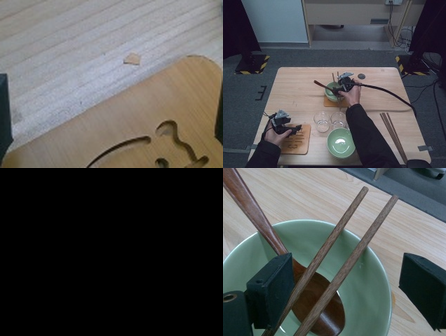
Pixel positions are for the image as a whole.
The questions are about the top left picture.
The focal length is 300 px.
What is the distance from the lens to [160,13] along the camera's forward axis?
0.171 m

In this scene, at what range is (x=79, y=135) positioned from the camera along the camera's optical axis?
4.98 inches

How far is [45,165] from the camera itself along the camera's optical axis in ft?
0.390

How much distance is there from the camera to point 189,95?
143 mm

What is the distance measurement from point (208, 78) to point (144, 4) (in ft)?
0.180

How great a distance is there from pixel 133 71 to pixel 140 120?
0.028 metres

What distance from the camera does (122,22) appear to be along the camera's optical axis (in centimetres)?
16.3

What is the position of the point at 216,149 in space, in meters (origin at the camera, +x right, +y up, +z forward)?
(0.045, -0.028, 0.135)

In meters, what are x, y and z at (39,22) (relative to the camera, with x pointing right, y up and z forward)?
(-0.037, 0.031, 0.151)

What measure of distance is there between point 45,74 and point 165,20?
0.074 metres

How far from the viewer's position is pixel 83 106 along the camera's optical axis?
0.139 m

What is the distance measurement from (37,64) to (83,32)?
0.030 meters

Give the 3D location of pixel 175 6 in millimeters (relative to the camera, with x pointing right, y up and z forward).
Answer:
(36, 45, 175)

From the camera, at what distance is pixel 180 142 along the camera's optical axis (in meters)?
0.134

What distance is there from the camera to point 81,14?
15.9 centimetres

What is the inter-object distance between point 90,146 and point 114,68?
0.140 feet

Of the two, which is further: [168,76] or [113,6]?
[113,6]

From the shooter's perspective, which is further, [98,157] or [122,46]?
[122,46]

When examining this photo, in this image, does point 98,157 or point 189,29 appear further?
point 189,29

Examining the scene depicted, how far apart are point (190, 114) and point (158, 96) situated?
0.053 ft

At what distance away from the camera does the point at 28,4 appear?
15.4 centimetres
